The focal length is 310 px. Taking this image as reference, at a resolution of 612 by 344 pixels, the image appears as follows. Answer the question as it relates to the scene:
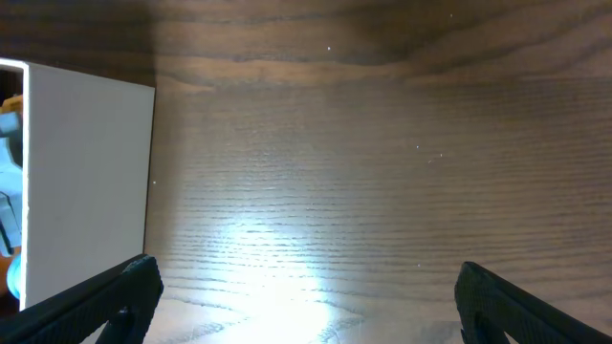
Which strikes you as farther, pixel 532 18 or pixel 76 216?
pixel 532 18

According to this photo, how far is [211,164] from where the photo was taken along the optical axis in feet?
0.79

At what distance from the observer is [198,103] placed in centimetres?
23.4

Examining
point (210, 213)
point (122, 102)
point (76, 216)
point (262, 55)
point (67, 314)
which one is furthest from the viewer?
point (210, 213)

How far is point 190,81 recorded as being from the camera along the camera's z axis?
23.2 cm

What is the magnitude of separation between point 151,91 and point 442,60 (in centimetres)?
21.2

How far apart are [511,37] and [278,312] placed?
264 millimetres

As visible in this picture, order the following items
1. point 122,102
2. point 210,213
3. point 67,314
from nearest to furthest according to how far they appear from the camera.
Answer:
1. point 67,314
2. point 122,102
3. point 210,213

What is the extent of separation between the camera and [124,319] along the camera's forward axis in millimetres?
81

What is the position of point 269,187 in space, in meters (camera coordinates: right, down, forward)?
(-0.026, 0.013, 0.237)

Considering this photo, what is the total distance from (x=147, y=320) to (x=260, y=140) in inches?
6.22

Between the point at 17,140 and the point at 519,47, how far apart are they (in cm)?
31.4

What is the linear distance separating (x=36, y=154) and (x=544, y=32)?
0.30m

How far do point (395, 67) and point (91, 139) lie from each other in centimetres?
20.0

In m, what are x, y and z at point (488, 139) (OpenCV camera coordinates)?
(0.130, -0.022, 0.217)

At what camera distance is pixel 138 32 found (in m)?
0.23

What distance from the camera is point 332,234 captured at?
0.24 meters

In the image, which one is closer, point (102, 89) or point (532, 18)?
point (102, 89)

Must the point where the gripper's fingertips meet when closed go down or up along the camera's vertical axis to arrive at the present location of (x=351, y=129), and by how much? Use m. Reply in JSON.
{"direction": "up", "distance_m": 0.065}

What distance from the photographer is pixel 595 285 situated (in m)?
0.22

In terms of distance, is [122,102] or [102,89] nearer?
[102,89]

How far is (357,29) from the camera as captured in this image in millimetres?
216

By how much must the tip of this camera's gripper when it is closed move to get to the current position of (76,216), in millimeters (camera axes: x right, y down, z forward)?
(-125, -10, 75)

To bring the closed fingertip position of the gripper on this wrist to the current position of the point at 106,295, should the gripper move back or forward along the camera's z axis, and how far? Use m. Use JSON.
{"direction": "back", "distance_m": 0.022}

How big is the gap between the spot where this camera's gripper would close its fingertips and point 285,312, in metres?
0.17

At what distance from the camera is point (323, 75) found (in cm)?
22.2

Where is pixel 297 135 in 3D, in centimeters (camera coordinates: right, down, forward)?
(-0.4, -2.6, 23.0)
